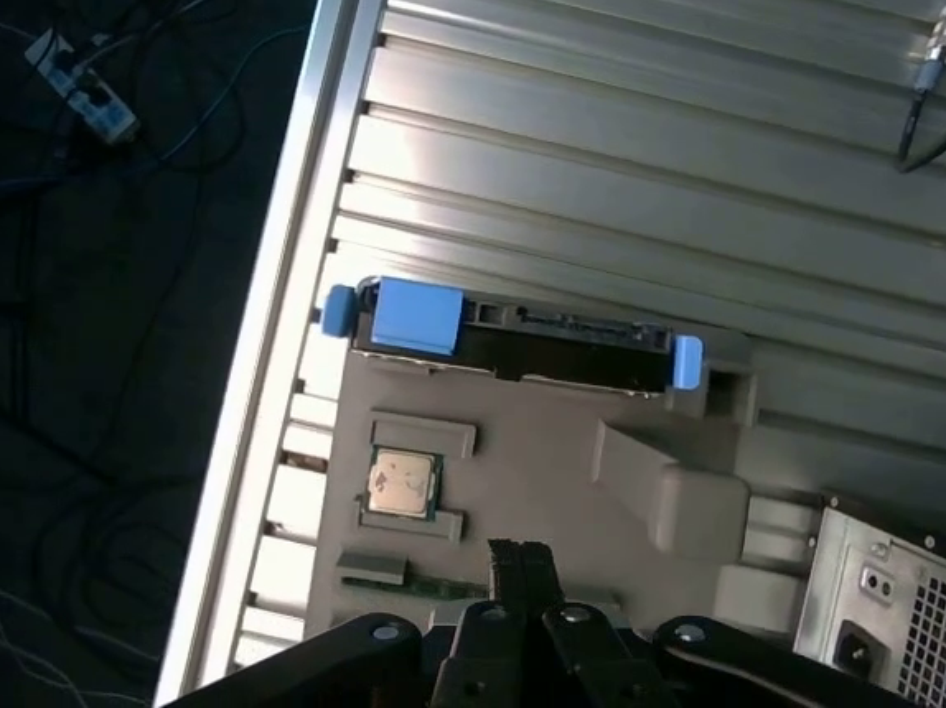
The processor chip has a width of 35 mm.
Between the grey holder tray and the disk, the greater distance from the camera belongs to the grey holder tray.
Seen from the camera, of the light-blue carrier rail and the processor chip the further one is the processor chip.
